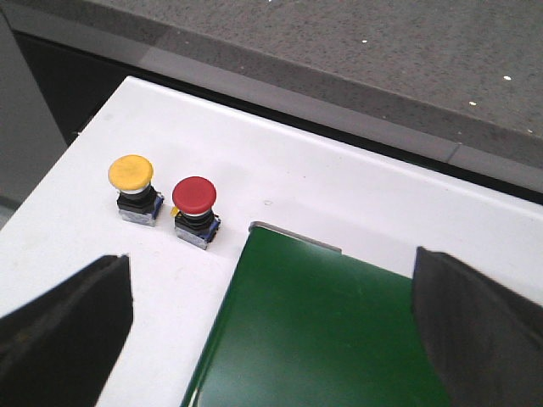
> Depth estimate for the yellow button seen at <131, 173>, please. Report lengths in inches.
Estimated at 14.4 in.
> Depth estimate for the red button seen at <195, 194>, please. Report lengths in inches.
Estimated at 14.2 in.
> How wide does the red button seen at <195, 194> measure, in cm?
It's about 3.7 cm across.
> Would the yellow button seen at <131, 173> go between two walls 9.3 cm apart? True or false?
True.
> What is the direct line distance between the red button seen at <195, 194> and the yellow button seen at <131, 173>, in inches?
Estimated: 2.4 in.
